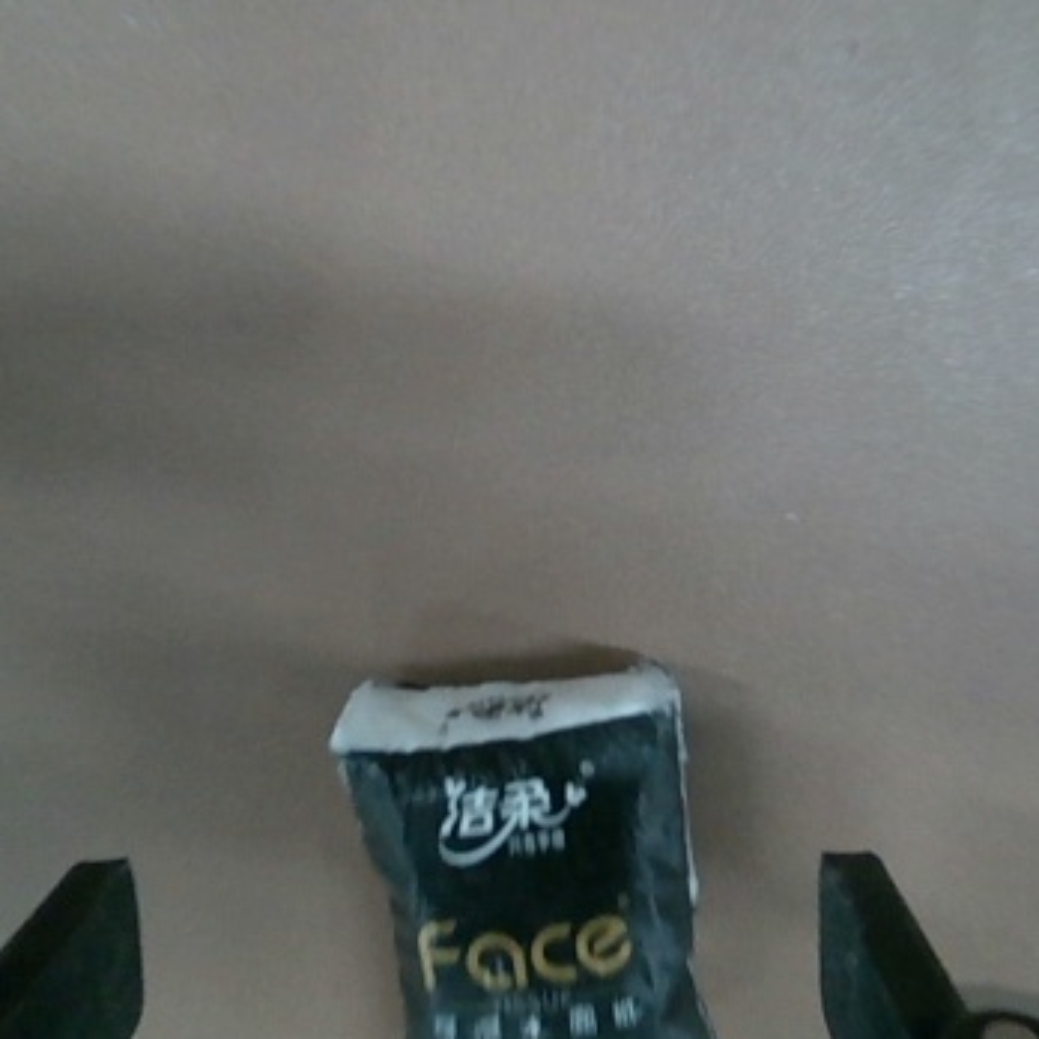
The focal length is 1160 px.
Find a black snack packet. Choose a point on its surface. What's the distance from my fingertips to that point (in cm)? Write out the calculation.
Where the fingertips would meet: pixel (480, 879), depth ≈ 16.4 cm
Black snack packet: pixel (535, 918), depth ≈ 16.0 cm
Ahead = object depth - fingertip depth = 16.0 - 16.4 = -0.4 cm
Right of the fingertips ≈ 0.8 cm
Down from the fingertips ≈ 0.4 cm
Total distance = √(ahead² + right² + down²) = √((-0.4)² + 0.8² + 0.4²) = 1.0 cm
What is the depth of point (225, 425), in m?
0.188
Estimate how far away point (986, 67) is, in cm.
17.6
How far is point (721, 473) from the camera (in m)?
0.187
